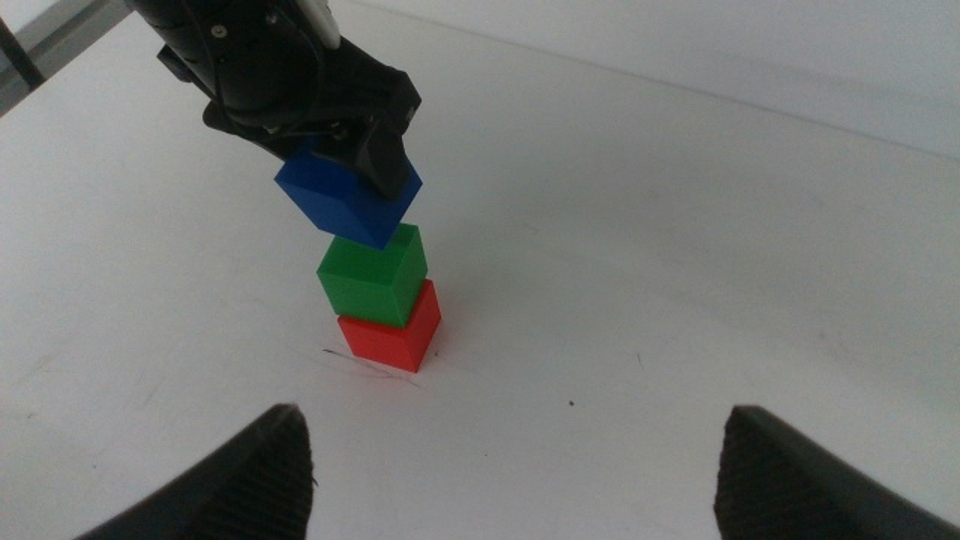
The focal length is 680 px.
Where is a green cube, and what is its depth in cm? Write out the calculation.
Position in the image: (371, 278)
Opposite edges: (325, 291), (427, 270)
Apparent size = √((427 - 325)² + (291 - 270)²) = 104 px
Real size ≈ 6.7 cm
Depth = focal length · real size / apparent size = 680 · 6.7 / 104 = 43.8 cm
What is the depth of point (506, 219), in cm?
55.8
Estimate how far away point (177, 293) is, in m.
0.54
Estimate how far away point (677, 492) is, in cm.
41.8
